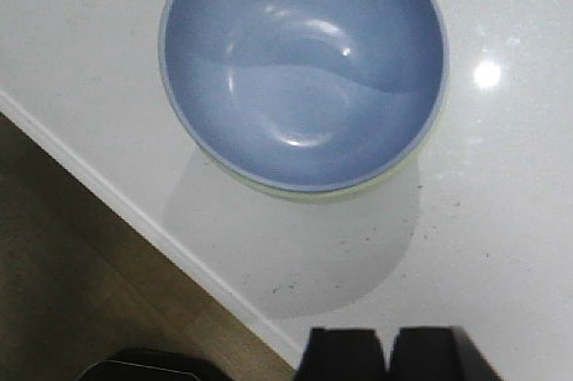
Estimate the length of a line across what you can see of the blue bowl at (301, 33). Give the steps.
True size ≈ 13.4 cm
Edge pixels: (161, 60), (443, 60)
Size in pixels = 443 - 161 = 282 px
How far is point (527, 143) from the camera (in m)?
0.353
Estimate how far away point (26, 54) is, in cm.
37.4
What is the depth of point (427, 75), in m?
0.311
